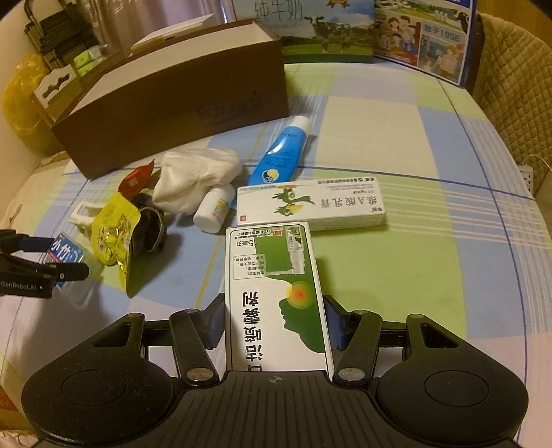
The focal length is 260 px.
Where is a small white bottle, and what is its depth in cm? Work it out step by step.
Pixel: (209, 216)
Edge pixels: (202, 230), (225, 184)
Size in the image = √((225 − 202)² + (230 − 184)²) = 51 px
Real size ≈ 4.9 cm
Depth = focal length × real size ÷ size in the image = 260 × 4.9 ÷ 51 = 25.0 cm
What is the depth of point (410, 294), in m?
0.187
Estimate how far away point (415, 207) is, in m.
0.233
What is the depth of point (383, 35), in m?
0.397
